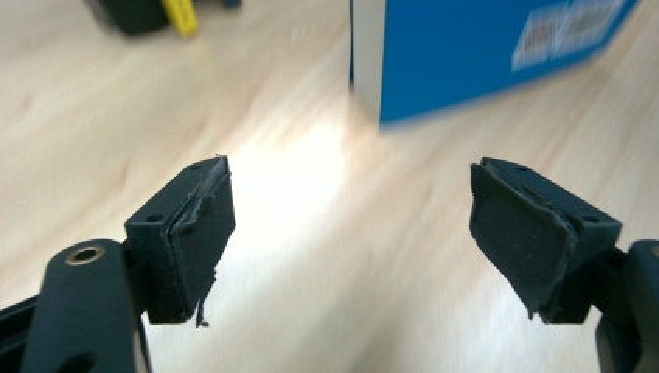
Need to know the nearer one: point [249, 258] or point [361, 55]. Answer in a sentence.
Out of point [249, 258] and point [361, 55], closest to the camera is point [249, 258].

Need to know the nearer one: point [448, 316] or point [292, 153]. Answer in a sentence.
Out of point [448, 316] and point [292, 153], closest to the camera is point [448, 316].

Need to know the nearer one: point [308, 310] or point [530, 38]. Answer in a sentence.
Out of point [308, 310] and point [530, 38], closest to the camera is point [308, 310].

What's the distance to point [526, 210] from the camera position? In m, please. Answer in a sentence.
The estimated depth of point [526, 210] from the camera is 0.07 m.

Calculate the distance from point [361, 55] to point [249, 258]. In m, please. Answer in a sentence.
The distance of point [361, 55] from point [249, 258] is about 0.12 m.

